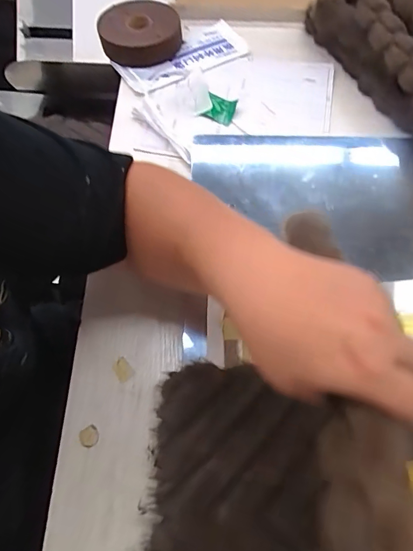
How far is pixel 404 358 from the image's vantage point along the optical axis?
21.7cm

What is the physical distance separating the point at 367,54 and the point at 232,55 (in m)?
0.214

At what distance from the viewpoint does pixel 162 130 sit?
0.572 metres

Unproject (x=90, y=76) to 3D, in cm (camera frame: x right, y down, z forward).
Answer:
(-23.7, -41.2, 88.8)

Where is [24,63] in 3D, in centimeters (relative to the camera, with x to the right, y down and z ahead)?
(-37.7, -44.1, 91.2)

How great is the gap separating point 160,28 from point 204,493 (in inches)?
26.39

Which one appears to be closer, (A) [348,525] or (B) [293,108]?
(A) [348,525]

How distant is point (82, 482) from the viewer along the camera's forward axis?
13.88 inches

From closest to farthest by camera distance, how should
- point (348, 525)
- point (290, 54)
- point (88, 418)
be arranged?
point (348, 525) < point (88, 418) < point (290, 54)

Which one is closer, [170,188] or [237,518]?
[237,518]

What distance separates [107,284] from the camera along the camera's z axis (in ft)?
1.369

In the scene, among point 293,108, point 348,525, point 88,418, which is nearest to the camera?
point 348,525

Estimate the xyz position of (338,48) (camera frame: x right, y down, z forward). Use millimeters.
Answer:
(217, -363, 640)

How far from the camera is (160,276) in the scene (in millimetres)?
393

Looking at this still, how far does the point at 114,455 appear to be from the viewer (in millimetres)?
367

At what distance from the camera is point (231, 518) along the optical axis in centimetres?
29.6

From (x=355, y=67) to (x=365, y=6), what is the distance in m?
0.077

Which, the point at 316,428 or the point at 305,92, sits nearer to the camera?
the point at 316,428

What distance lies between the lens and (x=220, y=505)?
0.992 ft

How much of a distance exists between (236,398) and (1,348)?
0.193 meters

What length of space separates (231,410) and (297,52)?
1.994 ft

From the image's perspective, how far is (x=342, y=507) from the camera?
0.641 feet

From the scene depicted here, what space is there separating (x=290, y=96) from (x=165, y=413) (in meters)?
0.509
